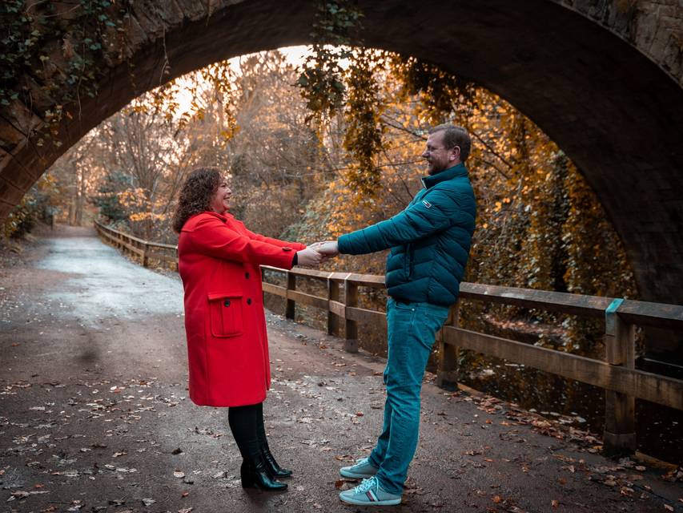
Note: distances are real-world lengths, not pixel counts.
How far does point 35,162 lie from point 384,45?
4.71 metres

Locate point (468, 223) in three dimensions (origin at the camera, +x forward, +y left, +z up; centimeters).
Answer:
(313, -70, 18)

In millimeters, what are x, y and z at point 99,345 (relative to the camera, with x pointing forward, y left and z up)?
(7281, 3161, -1166)

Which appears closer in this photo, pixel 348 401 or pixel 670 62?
pixel 348 401

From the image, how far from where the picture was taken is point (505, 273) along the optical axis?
41.7 feet

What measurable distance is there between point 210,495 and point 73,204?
54.4 meters

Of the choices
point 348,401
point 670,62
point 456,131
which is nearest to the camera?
point 456,131

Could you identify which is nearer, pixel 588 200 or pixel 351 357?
pixel 351 357

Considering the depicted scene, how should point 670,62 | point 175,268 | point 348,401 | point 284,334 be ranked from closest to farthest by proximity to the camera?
point 348,401
point 670,62
point 284,334
point 175,268

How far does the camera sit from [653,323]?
3.73m

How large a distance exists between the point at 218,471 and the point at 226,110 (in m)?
4.77

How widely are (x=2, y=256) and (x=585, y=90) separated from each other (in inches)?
731

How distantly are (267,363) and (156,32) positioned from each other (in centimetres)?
312

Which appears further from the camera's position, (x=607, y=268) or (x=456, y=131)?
(x=607, y=268)

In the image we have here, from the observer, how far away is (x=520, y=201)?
440 inches

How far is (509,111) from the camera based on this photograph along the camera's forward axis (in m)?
9.71

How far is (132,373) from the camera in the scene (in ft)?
19.6

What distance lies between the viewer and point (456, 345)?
5527 millimetres

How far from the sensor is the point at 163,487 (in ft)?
10.9

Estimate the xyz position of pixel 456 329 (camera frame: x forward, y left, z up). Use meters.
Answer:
(5.48, -1.11, -0.71)

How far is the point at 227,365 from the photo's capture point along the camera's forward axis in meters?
3.00

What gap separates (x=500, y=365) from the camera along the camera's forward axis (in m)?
8.86

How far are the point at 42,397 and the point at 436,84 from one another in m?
6.89
